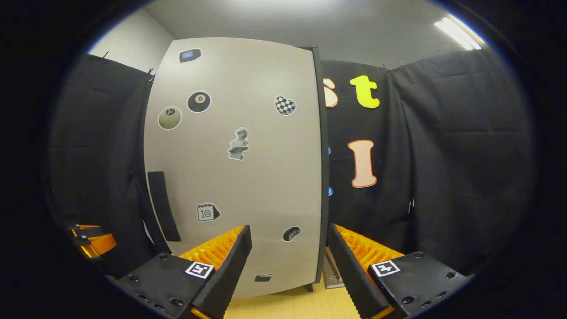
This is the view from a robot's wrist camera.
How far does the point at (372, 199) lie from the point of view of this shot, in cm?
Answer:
About 83.9 centimetres
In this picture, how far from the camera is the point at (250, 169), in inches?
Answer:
About 11.2 inches
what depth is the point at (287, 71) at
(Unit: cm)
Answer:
About 30.5 centimetres
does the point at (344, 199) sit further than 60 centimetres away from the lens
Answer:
Yes
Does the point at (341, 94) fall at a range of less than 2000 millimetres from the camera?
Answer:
Yes
